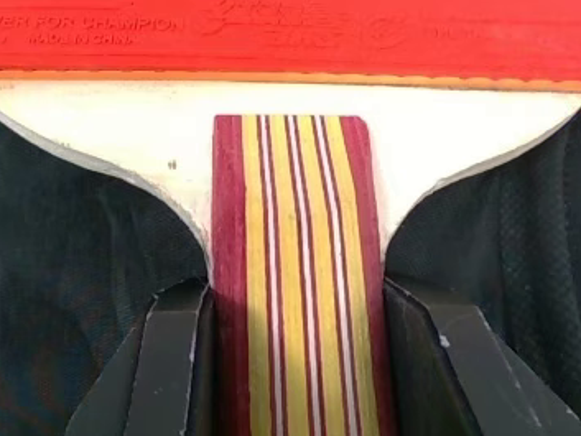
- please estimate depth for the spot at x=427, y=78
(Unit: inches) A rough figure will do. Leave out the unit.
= 5
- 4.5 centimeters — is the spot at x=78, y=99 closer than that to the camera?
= nope
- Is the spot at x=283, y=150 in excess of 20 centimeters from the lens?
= nope
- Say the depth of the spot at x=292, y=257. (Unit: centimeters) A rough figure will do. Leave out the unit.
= 9
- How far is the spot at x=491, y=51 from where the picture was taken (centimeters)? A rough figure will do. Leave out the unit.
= 12
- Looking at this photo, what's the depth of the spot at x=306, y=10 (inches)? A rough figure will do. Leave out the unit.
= 5
